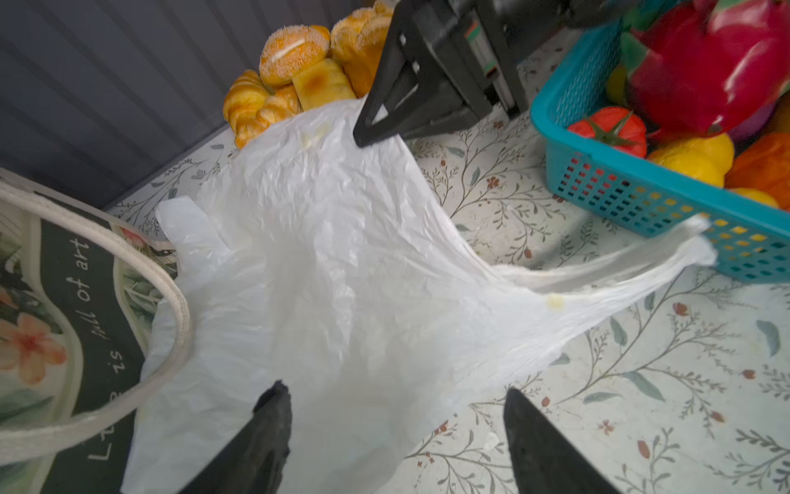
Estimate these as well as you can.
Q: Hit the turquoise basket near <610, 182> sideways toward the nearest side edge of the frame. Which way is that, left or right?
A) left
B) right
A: B
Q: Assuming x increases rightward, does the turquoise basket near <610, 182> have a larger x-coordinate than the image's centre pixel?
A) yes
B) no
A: A
